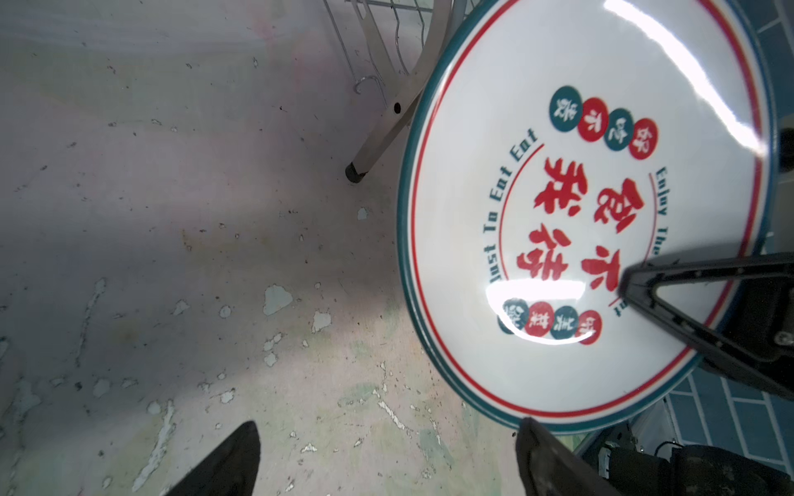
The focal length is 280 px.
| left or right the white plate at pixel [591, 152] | Right. |
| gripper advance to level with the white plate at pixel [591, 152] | 8.1 cm. |
